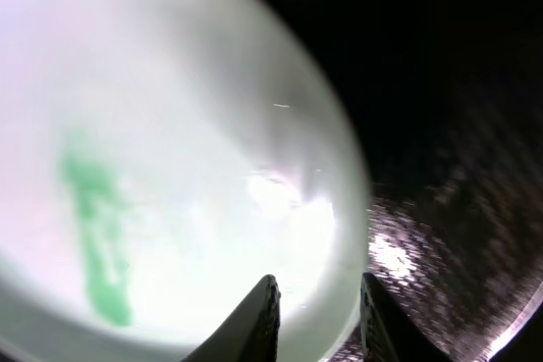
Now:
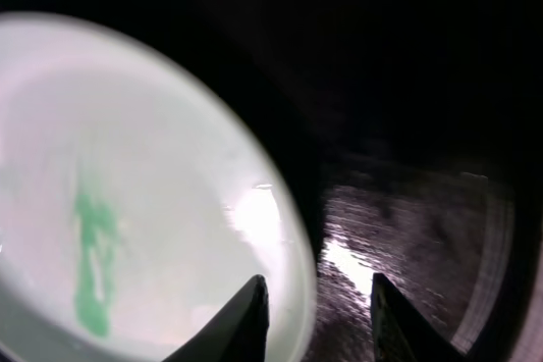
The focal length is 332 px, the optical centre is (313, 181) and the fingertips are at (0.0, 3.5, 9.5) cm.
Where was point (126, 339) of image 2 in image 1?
[153, 327]
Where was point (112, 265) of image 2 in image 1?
[121, 238]
